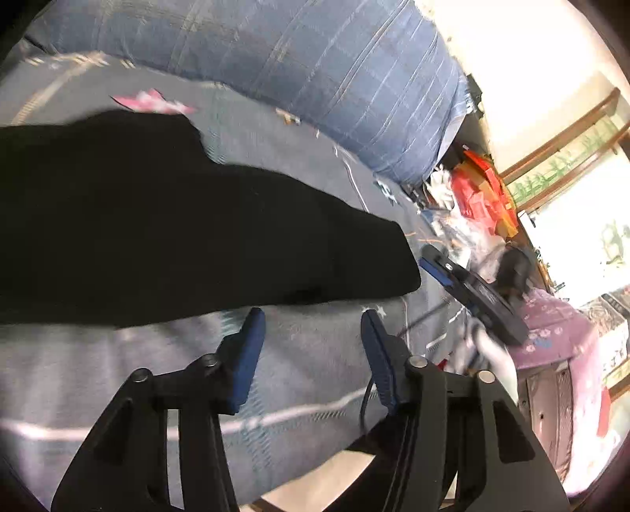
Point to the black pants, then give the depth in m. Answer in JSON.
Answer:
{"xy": [165, 232], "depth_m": 0.129}

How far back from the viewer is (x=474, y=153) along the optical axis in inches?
28.00

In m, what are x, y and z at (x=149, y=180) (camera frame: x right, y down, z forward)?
(-0.110, -0.053, 0.131)

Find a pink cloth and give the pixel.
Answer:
[559,327]

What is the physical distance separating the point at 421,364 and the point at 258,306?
4.65 inches

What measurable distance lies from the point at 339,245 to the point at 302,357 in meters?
0.116

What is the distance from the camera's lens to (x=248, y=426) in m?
0.120

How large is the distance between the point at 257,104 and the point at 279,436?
17.30 inches

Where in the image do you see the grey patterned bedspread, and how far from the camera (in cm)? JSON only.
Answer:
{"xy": [315, 354], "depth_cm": 17.8}

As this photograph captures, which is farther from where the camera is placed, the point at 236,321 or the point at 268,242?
the point at 268,242

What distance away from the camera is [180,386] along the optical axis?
0.211 ft

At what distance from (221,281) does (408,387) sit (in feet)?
0.403

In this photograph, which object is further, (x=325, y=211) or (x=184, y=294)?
(x=325, y=211)

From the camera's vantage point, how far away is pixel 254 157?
0.237 metres

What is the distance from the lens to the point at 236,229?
0.166 metres

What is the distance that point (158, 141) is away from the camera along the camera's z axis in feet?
0.481

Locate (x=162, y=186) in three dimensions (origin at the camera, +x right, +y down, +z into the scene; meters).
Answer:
(-0.101, -0.049, 0.138)

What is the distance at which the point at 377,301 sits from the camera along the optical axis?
270 mm

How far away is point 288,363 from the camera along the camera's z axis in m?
0.160

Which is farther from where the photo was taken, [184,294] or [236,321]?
[236,321]
